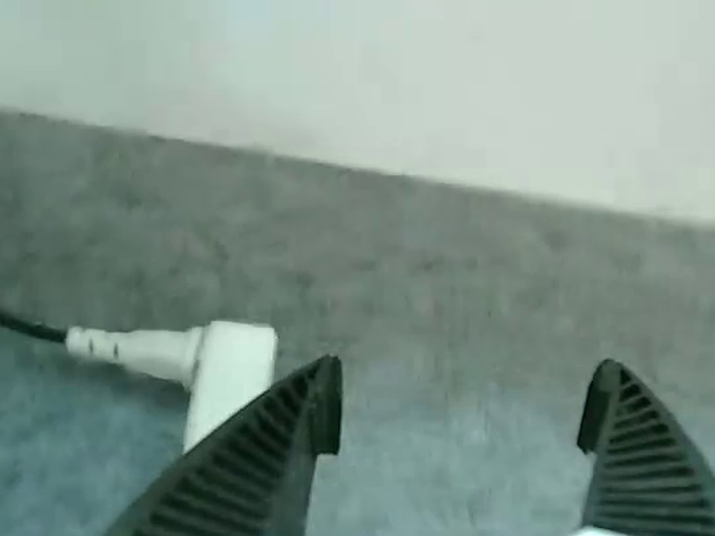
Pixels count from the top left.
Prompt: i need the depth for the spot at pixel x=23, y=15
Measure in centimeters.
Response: about 23cm

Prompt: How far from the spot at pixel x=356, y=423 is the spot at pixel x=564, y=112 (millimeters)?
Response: about 154mm

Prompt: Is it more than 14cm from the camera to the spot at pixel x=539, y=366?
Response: yes

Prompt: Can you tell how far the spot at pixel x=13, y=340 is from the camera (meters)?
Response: about 0.21m

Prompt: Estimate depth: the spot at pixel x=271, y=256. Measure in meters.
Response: about 0.25m

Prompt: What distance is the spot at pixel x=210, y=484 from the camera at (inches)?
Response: about 4in

